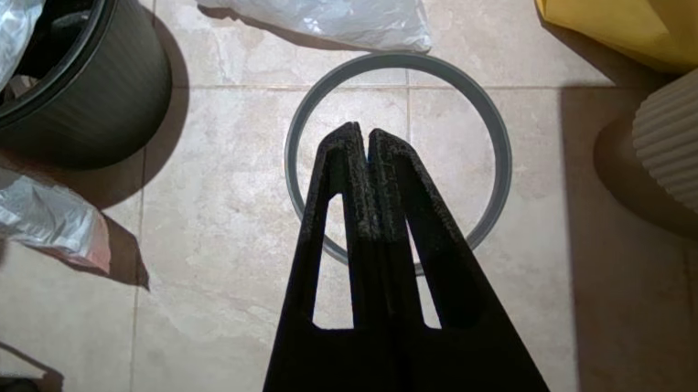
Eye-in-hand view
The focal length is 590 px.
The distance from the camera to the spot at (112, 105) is 51.3 cm.
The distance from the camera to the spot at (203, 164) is 66.4 cm.
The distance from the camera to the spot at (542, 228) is 67.0 cm.
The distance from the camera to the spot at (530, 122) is 68.3 cm.
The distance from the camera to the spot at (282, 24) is 64.5 cm.
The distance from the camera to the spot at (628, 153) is 60.8 cm.
